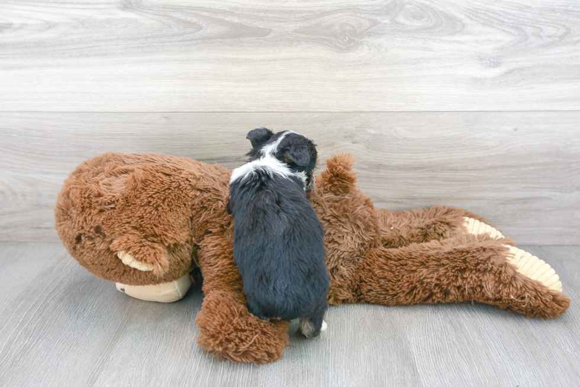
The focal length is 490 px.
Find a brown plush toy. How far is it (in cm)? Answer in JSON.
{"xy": [360, 245], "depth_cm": 69.3}
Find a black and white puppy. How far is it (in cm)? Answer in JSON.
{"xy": [279, 230], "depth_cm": 56.7}
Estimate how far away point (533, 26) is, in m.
0.720
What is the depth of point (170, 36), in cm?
72.3
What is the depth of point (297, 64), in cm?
73.1
